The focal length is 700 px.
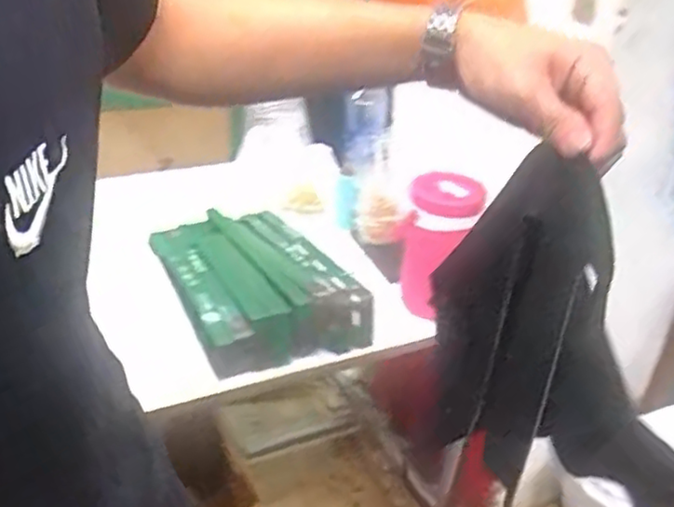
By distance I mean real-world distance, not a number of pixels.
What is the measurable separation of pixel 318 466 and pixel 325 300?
87.7cm

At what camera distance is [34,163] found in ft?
0.784

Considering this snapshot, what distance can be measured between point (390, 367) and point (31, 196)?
1898 millimetres

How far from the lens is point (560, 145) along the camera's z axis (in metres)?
0.436

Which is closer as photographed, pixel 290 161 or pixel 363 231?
pixel 363 231

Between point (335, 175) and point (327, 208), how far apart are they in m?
0.080

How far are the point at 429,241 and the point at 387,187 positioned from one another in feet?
0.692

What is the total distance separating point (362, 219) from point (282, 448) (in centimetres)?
81.6

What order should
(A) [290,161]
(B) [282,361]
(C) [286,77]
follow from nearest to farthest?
(C) [286,77], (B) [282,361], (A) [290,161]

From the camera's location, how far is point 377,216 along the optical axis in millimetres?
1507

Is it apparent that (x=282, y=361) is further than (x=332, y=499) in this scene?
No

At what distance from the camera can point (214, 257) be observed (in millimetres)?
1321

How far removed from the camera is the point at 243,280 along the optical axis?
126.1cm

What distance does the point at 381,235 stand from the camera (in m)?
1.478

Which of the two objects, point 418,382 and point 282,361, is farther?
point 418,382

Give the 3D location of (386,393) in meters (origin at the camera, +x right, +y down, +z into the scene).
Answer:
(0.146, 0.410, 2.053)

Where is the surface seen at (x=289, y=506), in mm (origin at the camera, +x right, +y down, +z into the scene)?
(-128, 676, 1874)

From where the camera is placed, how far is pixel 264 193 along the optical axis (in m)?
1.791

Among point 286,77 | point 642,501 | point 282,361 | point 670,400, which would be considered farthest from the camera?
point 670,400

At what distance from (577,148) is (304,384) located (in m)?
1.868

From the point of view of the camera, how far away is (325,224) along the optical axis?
1.633m

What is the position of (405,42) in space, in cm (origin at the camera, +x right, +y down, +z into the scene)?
(4.5, -14.0, 46.5)

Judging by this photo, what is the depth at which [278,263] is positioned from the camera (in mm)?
1329
